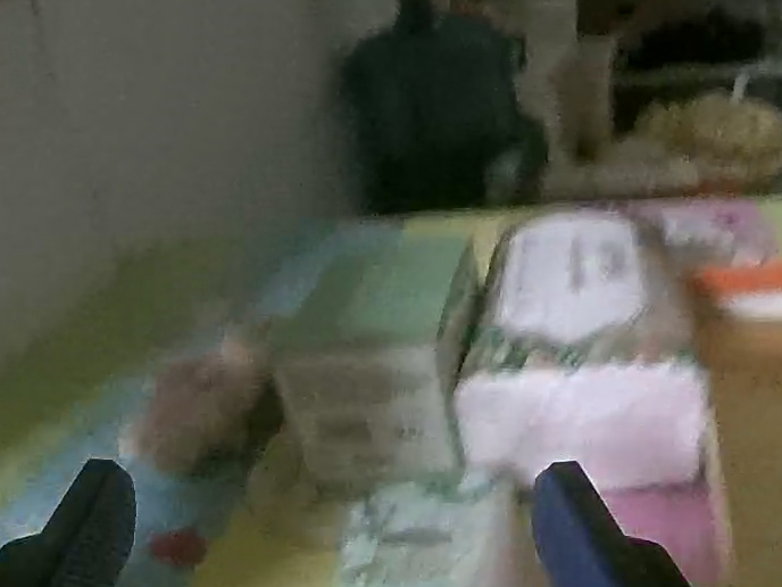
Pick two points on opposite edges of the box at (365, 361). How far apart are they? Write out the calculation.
Physical size ≈ 6.7 cm
Opposite edges: (273, 358), (457, 364)
Size in pixels = √((457 - 273)² + (364 - 358)²) = 184 px
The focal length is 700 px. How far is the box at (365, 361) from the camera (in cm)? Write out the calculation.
Distance from the camera = focal length · physical size / size in pixels = 700 · 6.7 / 184 = 25.5 cm
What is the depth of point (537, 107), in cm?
133.2
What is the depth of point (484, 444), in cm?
23.6
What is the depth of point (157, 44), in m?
0.658
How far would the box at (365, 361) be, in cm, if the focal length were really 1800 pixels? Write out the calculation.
Distance from the camera = focal length · physical size / size in pixels = 1800 · 6.7 / 184 = 65.5 cm
